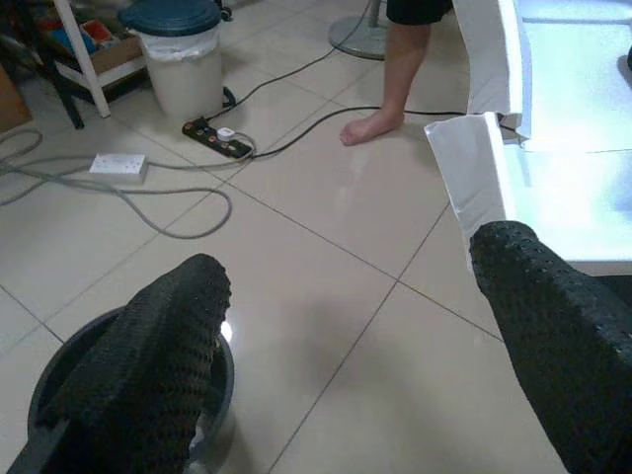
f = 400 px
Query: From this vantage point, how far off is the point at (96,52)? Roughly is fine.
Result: 123 cm
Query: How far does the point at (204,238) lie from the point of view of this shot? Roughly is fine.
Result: 102 cm
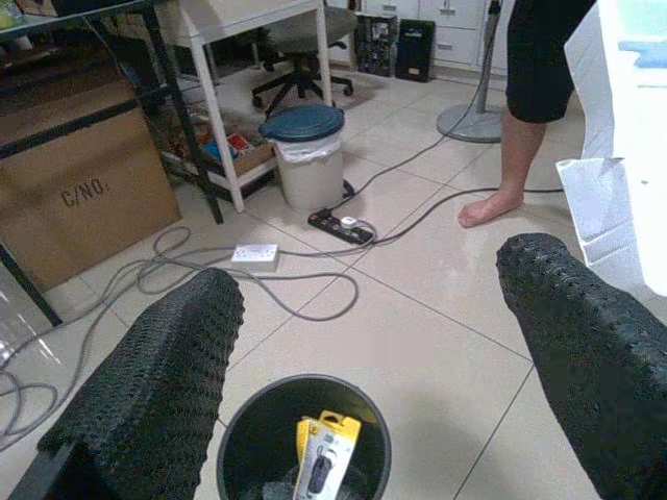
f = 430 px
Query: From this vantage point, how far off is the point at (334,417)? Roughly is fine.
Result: 75 cm
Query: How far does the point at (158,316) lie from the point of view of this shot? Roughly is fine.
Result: 7 cm
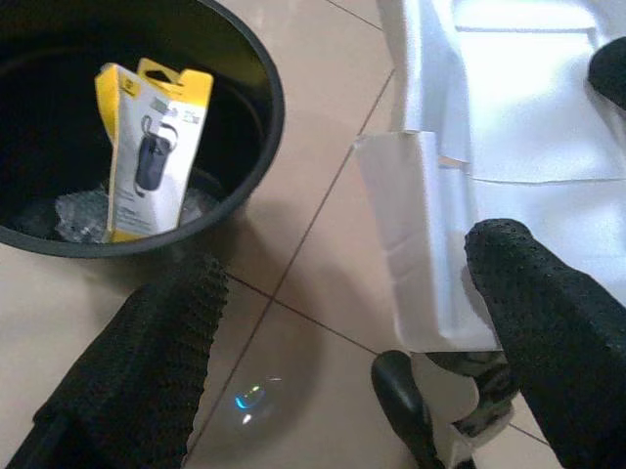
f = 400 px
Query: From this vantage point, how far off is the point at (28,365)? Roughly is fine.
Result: 45 cm
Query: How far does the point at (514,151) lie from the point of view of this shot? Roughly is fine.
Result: 14 cm
